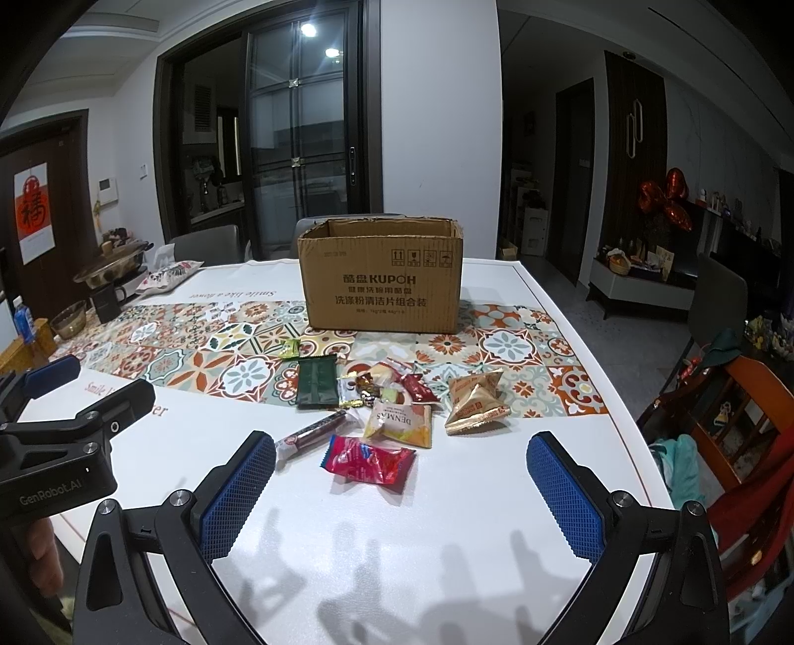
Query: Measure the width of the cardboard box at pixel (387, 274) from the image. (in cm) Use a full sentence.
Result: From the image, the width of the cardboard box at pixel (387, 274) is estimated at 22.7 cm.
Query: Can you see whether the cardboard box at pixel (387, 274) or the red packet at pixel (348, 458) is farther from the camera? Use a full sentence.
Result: Ranking the cardboard box at pixel (387, 274) and the red packet at pixel (348, 458) by depth, the farther comes out as the cardboard box.
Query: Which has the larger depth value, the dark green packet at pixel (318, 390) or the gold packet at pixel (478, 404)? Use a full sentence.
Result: Of the dark green packet at pixel (318, 390) and the gold packet at pixel (478, 404), the one with the larger depth is the dark green packet.
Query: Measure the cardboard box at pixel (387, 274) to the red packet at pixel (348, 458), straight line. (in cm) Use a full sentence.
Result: In the real scene, the cardboard box at pixel (387, 274) and the red packet at pixel (348, 458) are separated by 25.7 cm, point to point.
